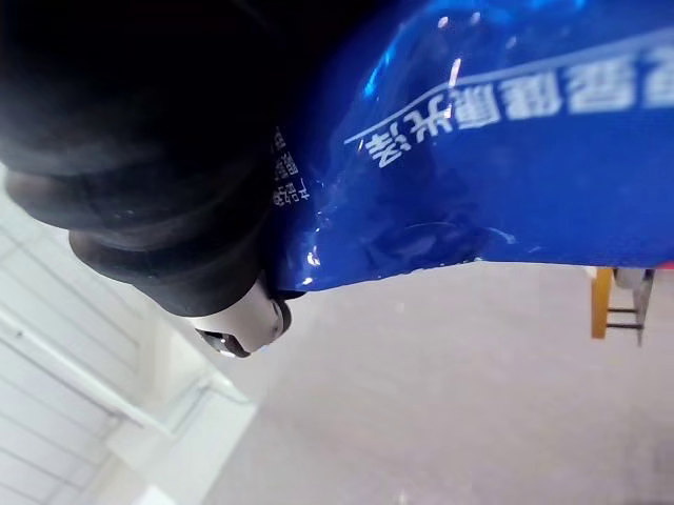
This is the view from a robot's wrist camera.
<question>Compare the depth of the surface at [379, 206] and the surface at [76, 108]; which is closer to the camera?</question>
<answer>the surface at [76, 108]</answer>
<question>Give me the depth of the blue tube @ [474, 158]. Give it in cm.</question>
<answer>5.5cm</answer>
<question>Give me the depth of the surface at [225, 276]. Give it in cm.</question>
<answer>7.2cm</answer>
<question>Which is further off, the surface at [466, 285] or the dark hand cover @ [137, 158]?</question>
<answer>the surface at [466, 285]</answer>
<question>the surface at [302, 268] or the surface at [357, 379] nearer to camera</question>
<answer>the surface at [302, 268]</answer>
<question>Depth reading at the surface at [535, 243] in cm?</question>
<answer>6.3cm</answer>
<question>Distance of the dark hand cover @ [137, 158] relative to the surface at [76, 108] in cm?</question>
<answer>0.9cm</answer>
